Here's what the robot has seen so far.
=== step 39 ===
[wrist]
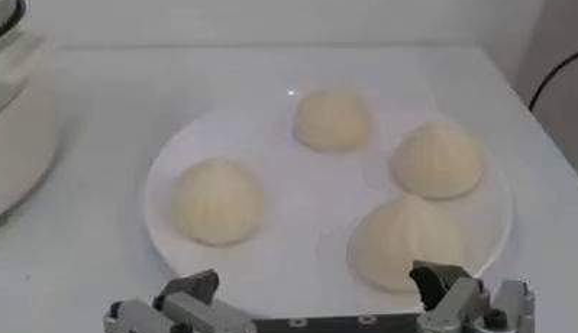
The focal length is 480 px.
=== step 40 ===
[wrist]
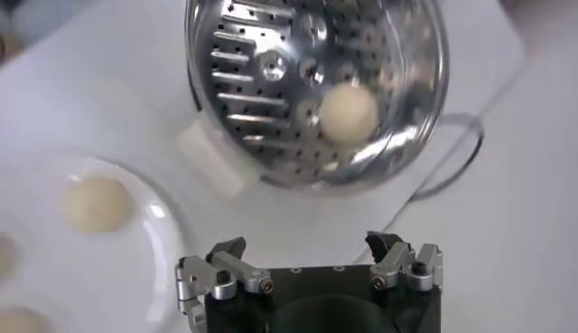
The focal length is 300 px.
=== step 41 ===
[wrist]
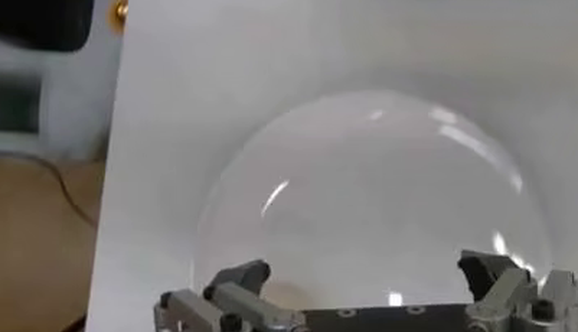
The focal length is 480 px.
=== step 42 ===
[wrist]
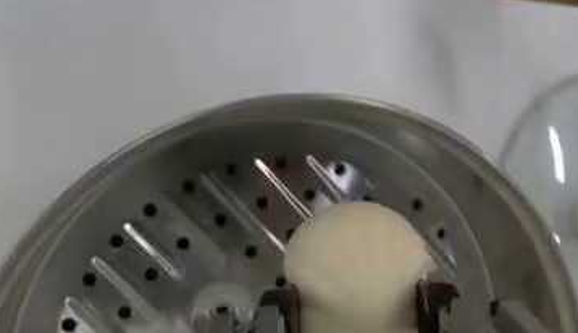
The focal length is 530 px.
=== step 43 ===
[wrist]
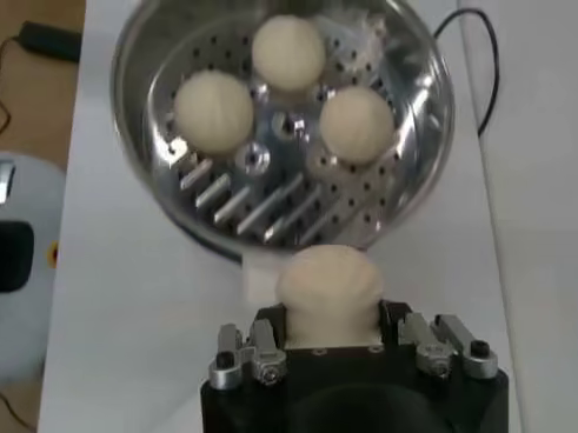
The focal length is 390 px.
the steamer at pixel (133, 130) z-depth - 34 cm.
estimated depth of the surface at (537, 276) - 55 cm.
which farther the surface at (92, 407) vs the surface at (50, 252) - The surface at (50, 252).
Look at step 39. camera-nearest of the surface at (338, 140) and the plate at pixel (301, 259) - The plate at pixel (301, 259).
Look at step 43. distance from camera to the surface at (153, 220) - 52 cm.
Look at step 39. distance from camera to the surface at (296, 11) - 69 cm.
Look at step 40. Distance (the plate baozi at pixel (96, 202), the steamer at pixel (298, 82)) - 34 cm.
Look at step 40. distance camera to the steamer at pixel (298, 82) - 37 cm.
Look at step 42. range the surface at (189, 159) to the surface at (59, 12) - 21 cm.
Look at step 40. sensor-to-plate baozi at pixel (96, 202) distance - 43 cm.
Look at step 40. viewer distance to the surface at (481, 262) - 67 cm.
